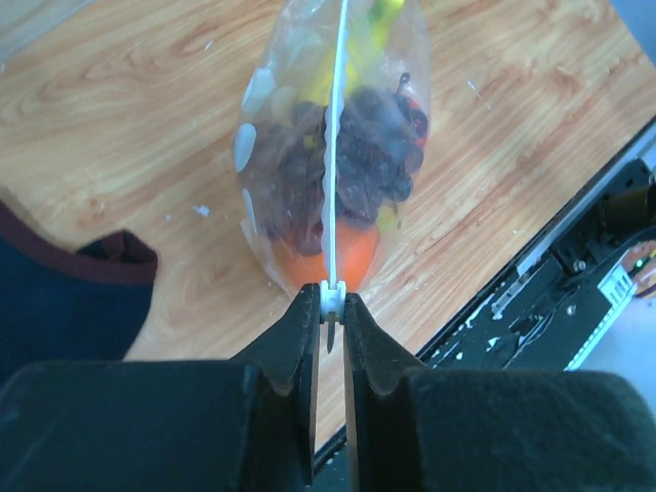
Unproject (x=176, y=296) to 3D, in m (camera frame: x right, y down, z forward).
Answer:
(-0.130, 0.039, 0.330)

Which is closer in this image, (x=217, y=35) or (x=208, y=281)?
(x=208, y=281)

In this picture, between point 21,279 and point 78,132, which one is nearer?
point 21,279

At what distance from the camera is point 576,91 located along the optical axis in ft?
1.665

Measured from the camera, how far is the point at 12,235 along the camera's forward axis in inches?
11.15

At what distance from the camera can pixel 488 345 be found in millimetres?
410

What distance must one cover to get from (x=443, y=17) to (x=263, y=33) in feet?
0.711

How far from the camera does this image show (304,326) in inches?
4.19

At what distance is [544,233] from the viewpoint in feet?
1.495

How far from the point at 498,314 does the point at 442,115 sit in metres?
0.223

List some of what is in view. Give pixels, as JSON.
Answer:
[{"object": "zipper", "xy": [331, 154]}, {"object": "orange", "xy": [354, 257]}, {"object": "grapes", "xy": [369, 154]}]

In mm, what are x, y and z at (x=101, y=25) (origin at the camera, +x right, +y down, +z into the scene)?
(-204, -197, 347)

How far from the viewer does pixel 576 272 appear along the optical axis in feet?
1.475

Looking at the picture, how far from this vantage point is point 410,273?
0.397m

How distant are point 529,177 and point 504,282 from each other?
13.0cm

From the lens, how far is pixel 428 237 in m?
0.410

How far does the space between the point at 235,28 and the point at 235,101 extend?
0.255ft

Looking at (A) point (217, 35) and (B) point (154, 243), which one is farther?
(A) point (217, 35)
